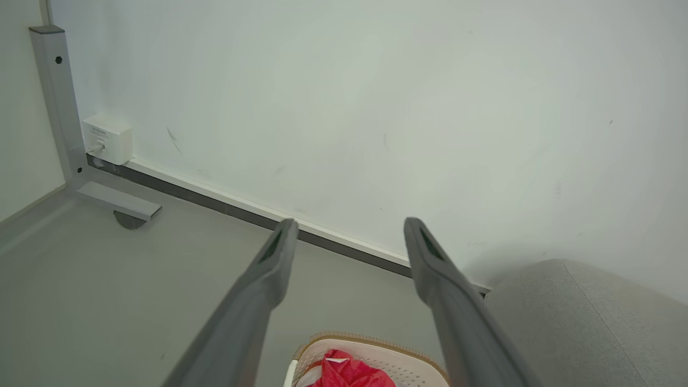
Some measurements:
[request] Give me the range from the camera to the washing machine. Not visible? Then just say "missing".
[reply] missing
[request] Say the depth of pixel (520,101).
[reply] Around 51.2 centimeters
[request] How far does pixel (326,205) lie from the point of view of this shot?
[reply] Around 70.1 centimeters
